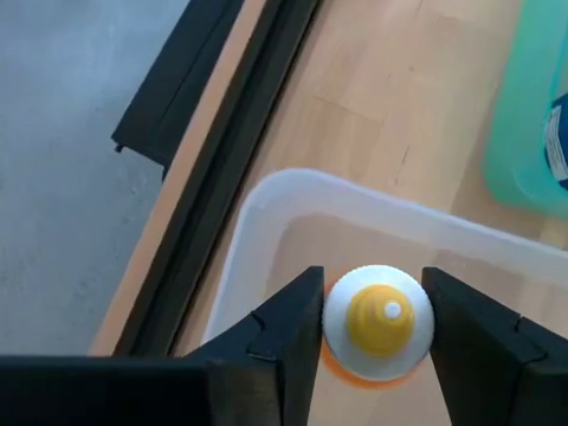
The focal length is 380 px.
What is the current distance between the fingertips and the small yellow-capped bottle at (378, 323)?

~26 millimeters

